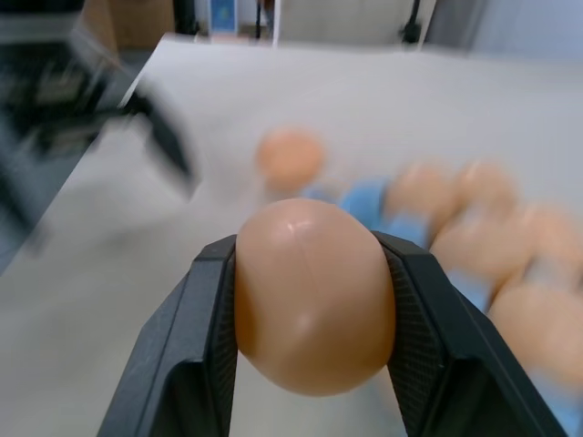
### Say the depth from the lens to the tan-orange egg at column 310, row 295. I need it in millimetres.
Somewhere near 71 millimetres.

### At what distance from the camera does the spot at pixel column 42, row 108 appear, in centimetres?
17.6 centimetres from the camera.

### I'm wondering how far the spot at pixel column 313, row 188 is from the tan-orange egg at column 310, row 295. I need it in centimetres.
Roughly 20.7 centimetres in a straight line.

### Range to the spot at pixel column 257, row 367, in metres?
Depth: 0.078 metres.

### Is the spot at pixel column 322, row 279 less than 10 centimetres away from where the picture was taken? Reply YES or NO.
YES.

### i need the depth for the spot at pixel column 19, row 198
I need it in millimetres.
Roughly 153 millimetres.

